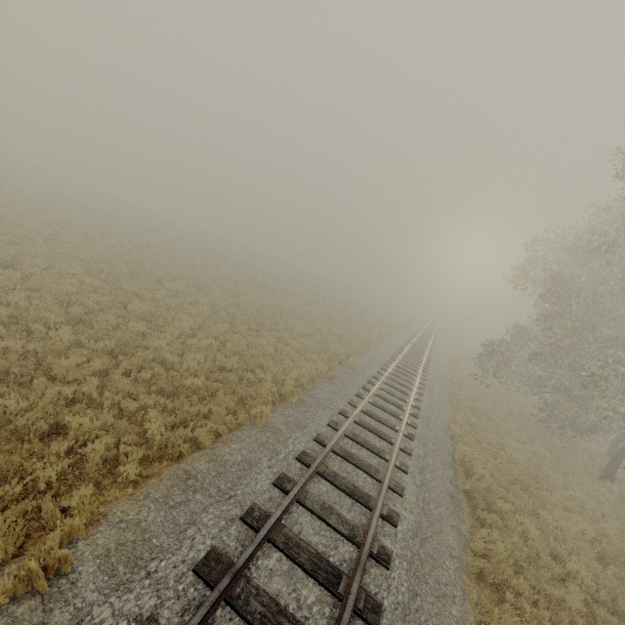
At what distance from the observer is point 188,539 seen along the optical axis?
4.64 meters

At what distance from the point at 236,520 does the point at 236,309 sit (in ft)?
45.9

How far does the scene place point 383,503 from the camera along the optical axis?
22.4ft

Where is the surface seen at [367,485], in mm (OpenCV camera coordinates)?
(1290, 4054, 7309)

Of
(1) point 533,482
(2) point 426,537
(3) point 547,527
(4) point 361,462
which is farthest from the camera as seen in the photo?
(1) point 533,482

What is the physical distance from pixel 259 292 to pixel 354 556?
22.5 metres

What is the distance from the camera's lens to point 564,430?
17.8 meters

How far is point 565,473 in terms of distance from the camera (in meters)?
14.2

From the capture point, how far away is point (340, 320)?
27328mm

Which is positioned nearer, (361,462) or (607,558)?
(361,462)

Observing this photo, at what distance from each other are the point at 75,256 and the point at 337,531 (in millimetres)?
17949

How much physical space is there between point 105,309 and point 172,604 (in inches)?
408

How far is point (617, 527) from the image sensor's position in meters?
11.2

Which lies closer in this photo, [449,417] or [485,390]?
[449,417]

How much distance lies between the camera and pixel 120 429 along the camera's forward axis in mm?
6906

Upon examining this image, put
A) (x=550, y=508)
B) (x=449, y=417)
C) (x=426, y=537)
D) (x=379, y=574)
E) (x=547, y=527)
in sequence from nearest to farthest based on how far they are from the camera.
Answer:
1. (x=379, y=574)
2. (x=426, y=537)
3. (x=547, y=527)
4. (x=550, y=508)
5. (x=449, y=417)

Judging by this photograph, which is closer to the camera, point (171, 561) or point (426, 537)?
point (171, 561)

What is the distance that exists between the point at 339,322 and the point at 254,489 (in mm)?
20179

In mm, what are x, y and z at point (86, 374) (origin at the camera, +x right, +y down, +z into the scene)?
(-5725, 1570, 7914)

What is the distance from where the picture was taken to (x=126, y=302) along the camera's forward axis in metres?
13.1

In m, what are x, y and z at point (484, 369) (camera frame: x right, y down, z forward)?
(11.33, 3.76, 20.55)
